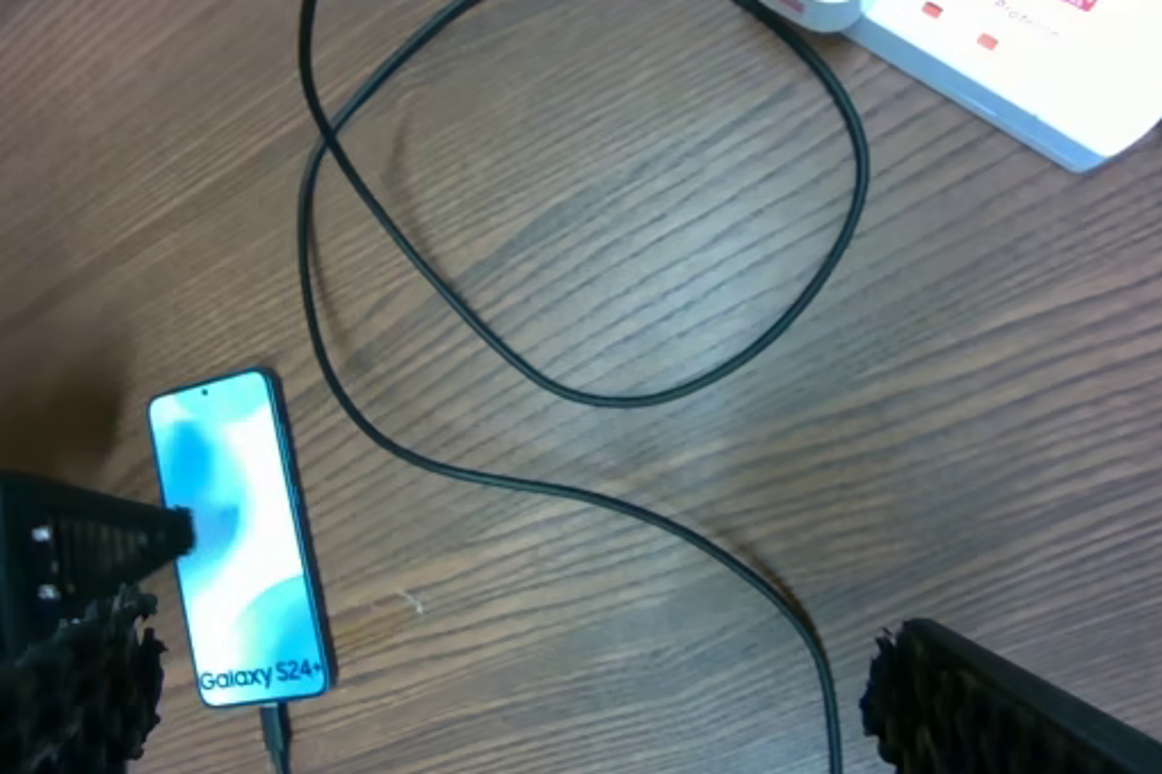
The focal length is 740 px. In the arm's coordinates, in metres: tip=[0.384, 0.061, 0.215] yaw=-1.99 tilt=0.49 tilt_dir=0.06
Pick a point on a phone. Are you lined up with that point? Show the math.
Phone: pixel (215, 421)
Where the gripper would land: (664, 470)
Offset right in the image ≈ -0.216 m
Offset up in the image ≈ 0.018 m
Image right, in the arm's axes = (cos(yaw), sin(yaw)) = (cos(-1.99), sin(-1.99)) = (-0.407, -0.913)
Image up, in the arm's axes = (-sin(yaw), cos(yaw)) = (0.913, -0.407)
Move = offset right × image right + offset up × image up = -0.216 × (-0.407, -0.913) + 0.018 × (0.913, -0.407) = (0.104, 0.190) m
Target = tip + move = (0.384, 0.061) + (0.104, 0.190) = (0.488, 0.251) m
Distance to move = √(0.104² + 0.190²) = 0.217 m
Lined up (within 0.02 m)? 0.217 ≥ 0.02, so no
